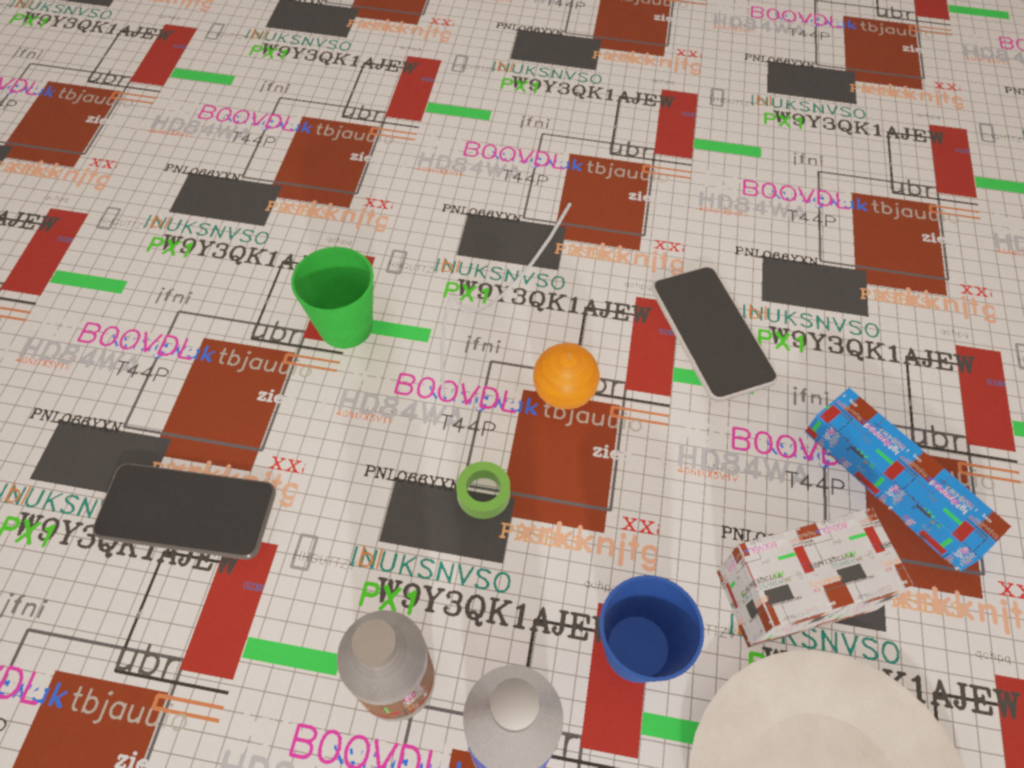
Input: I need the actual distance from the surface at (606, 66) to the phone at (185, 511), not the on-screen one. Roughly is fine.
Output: Around 763 mm.
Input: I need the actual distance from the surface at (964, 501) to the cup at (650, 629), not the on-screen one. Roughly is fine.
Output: Around 307 mm.
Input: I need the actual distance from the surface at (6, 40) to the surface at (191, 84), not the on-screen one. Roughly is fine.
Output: Around 276 mm.
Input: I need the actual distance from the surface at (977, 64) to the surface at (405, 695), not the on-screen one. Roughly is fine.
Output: Around 1085 mm.
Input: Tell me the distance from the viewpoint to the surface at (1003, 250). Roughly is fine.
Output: Around 922 mm.
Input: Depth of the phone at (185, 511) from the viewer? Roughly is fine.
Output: Around 740 mm.
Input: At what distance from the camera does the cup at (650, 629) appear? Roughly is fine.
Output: Around 697 mm.
